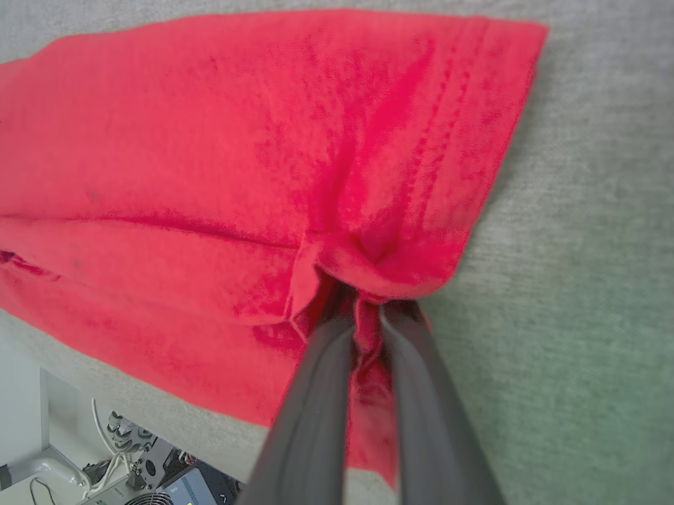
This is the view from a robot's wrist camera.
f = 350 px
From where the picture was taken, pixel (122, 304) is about 0.167 meters away.
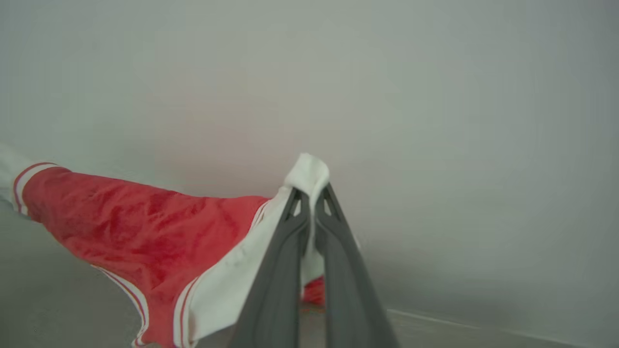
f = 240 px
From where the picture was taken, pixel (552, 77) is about 0.213 meters away.
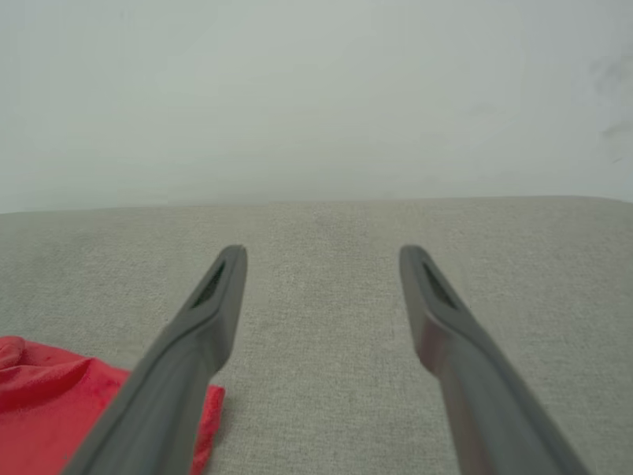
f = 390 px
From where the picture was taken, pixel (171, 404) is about 0.065 meters away.
